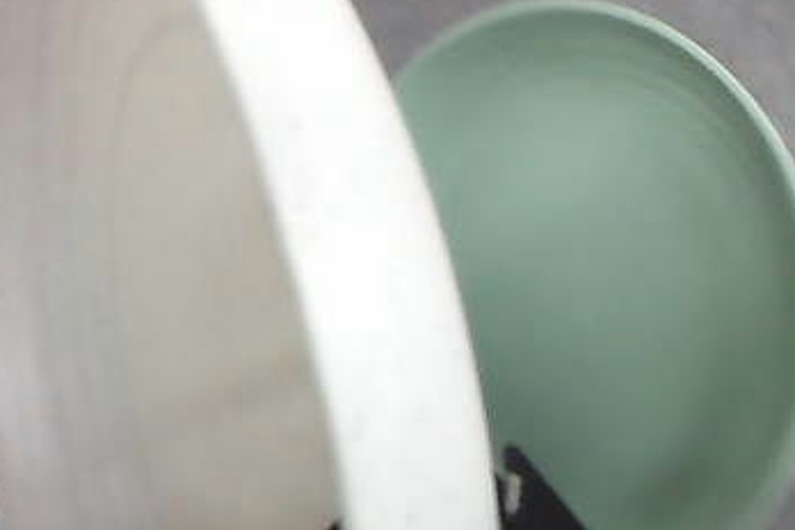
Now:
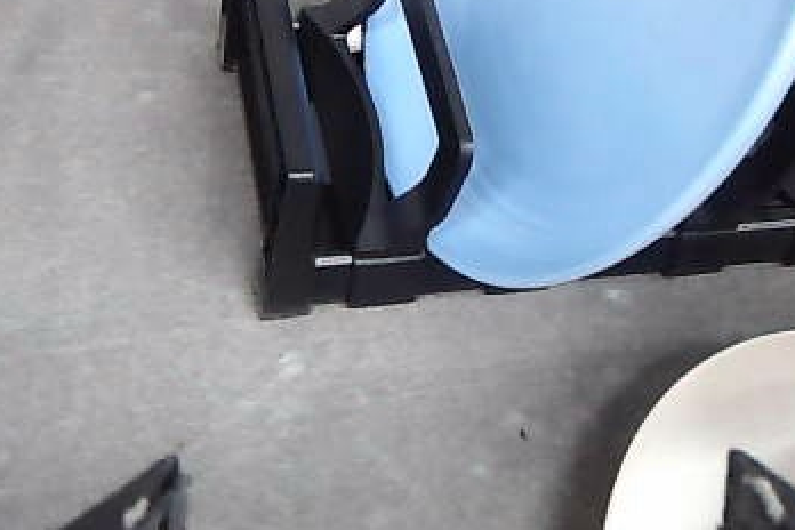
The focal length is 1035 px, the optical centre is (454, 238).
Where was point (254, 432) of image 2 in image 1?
out of view
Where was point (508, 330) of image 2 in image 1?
out of view
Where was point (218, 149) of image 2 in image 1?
out of view
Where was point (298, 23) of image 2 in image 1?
out of view
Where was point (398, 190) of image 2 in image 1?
out of view
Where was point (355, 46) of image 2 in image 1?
out of view
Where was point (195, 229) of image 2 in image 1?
out of view
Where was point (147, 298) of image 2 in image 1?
out of view
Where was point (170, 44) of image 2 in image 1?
out of view
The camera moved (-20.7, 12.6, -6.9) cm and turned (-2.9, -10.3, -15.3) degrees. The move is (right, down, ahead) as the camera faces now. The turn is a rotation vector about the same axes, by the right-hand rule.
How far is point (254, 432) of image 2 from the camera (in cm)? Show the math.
In image 1: out of view, so can't triangulate
Depth ≈ 32.4 cm
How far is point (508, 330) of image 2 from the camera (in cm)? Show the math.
In image 1: out of view, so can't triangulate
Depth ≈ 36.6 cm
